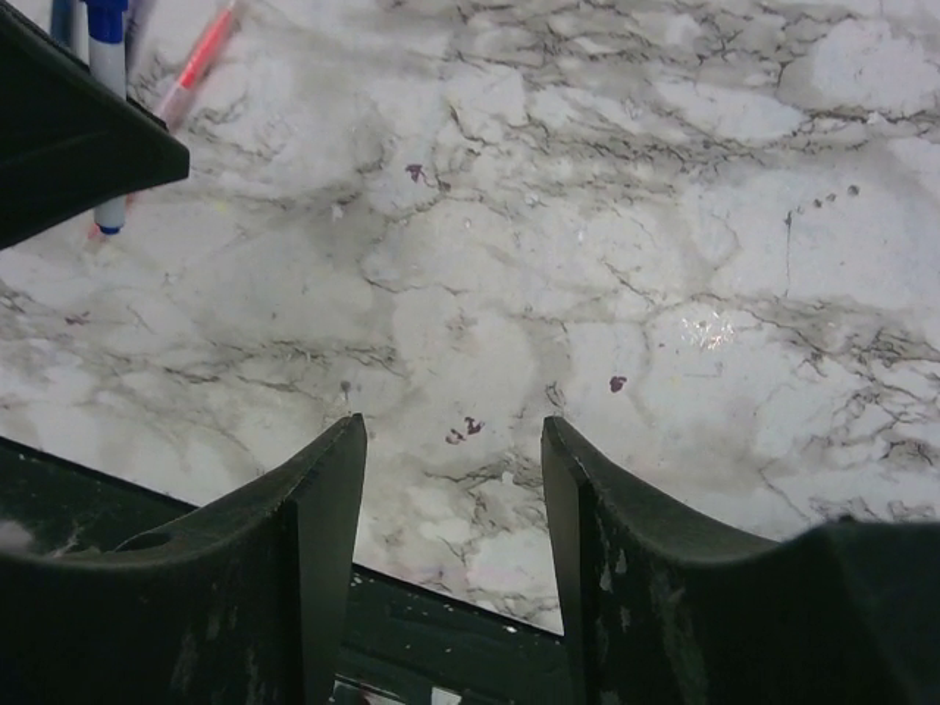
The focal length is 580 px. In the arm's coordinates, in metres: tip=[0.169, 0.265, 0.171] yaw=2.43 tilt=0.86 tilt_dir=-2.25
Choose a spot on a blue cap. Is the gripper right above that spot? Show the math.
Blue cap: pixel (109, 35)
Spot straight below the gripper: (479, 389)
Error right in the image ≈ -0.099 m
Error up in the image ≈ 0.114 m
Image right, in the arm's axes = (cos(yaw), sin(yaw)) = (cos(2.43), sin(2.43)) = (-0.757, 0.653)
Image up, in the arm's axes = (-sin(yaw), cos(yaw)) = (-0.653, -0.757)
Move = error right · image right + error up · image up = -0.099 · (-0.757, 0.653) + 0.114 · (-0.653, -0.757) = (0.001, -0.151) m
New position = tip + move = (0.169, 0.265) + (0.001, -0.151) = (0.170, 0.114) m
Distance to move = √(0.001² + (-0.151)²) = 0.151 m
Lined up (within 0.02 m)? 0.151 ≥ 0.02, so no
